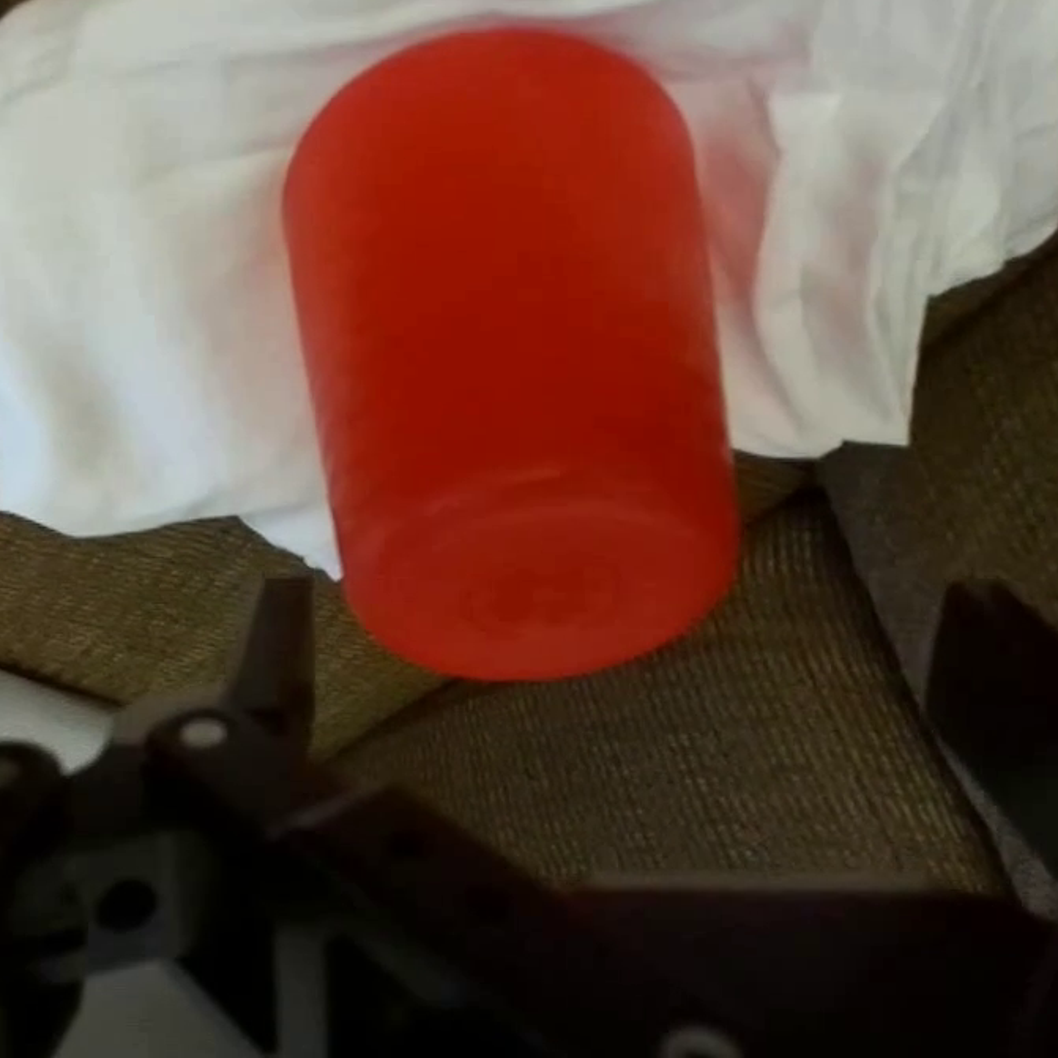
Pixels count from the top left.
Hey, can you tell me if the small red cup is wider than 1 in?
[A] Yes
[B] No
A

Tell me which way the white cloth near (x=856, y=51) should move sideways to be centred in the frame.
[A] right
[B] left
B

Moving the small red cup horizontally to reach the white cloth near (x=856, y=51): right or left?
[A] left
[B] right
B

